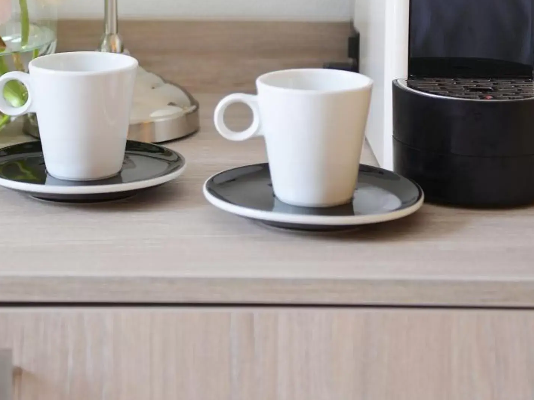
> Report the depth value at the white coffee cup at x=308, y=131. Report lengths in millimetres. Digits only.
1183
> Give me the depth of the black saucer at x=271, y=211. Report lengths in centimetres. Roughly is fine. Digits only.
118
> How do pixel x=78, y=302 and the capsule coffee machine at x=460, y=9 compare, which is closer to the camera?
pixel x=78, y=302
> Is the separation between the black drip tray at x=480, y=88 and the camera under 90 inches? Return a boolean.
True
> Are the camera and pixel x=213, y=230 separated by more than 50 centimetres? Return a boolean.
True
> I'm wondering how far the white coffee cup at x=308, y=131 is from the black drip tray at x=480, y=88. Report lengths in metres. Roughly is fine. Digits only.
0.15
